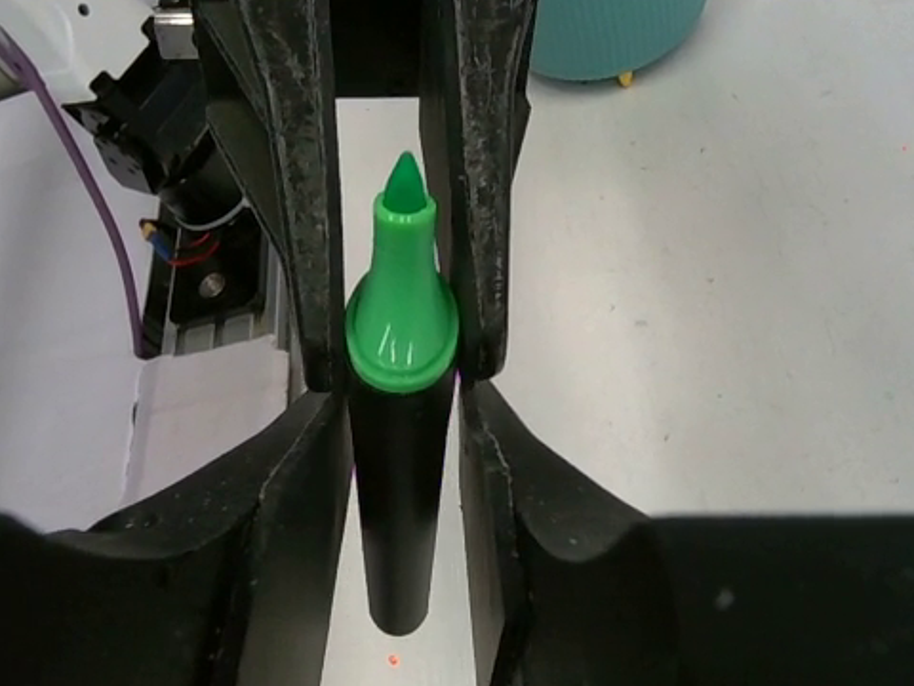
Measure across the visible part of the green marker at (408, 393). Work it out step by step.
True span: about 1.5 cm
Opposite edges: (351, 393), (452, 393)
Apparent span = 452 - 351 = 101 px
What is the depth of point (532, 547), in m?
0.061
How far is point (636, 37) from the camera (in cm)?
46.5
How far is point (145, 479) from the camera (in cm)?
46.1
